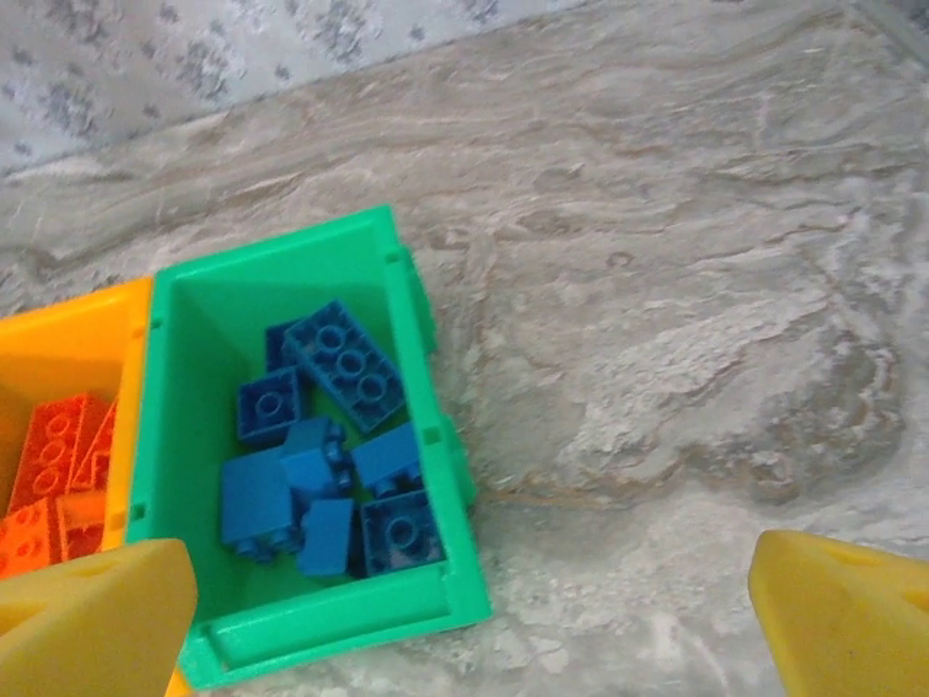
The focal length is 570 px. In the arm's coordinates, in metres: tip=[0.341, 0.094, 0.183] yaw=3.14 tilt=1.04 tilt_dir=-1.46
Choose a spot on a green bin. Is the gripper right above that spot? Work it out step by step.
Green bin: at (247, 298)
Where the gripper would land: (554, 657)
Offset right in the image ≈ -0.134 m
Offset up in the image ≈ 0.161 m
Image right, in the arm's axes = (cos(yaw), sin(yaw)) = (cos(3.14), sin(3.14)) = (-1.000, 0.002)
Image up, in the arm's axes = (-sin(yaw), cos(yaw)) = (-0.002, -1.000)
Move = offset right × image right + offset up × image up = -0.134 × (-1.000, 0.002) + 0.161 × (-0.002, -1.000) = (0.134, -0.161) m
Target = tip + move = (0.341, 0.094) + (0.134, -0.161) = (0.475, -0.067) m
Distance to move = √(0.134² + (-0.161)²) = 0.209 m
Lined up (within 0.02 m)? 0.209 ≥ 0.02, so no
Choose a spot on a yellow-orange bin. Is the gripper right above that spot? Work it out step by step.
Yellow-orange bin: at (80, 308)
Where the gripper would land: (554, 657)
Offset right in the image ≈ -0.206 m
Offset up in the image ≈ 0.148 m
Image right, in the arm's axes = (cos(yaw), sin(yaw)) = (cos(3.14), sin(3.14)) = (-1.000, 0.002)
Image up, in the arm's axes = (-sin(yaw), cos(yaw)) = (-0.002, -1.000)
Move = offset right × image right + offset up × image up = -0.206 × (-1.000, 0.002) + 0.148 × (-0.002, -1.000) = (0.206, -0.148) m
Target = tip + move = (0.341, 0.094) + (0.206, -0.148) = (0.547, -0.054) m
Distance to move = √(0.206² + (-0.148)²) = 0.254 m
Lined up (within 0.02 m)? 0.254 ≥ 0.02, so no
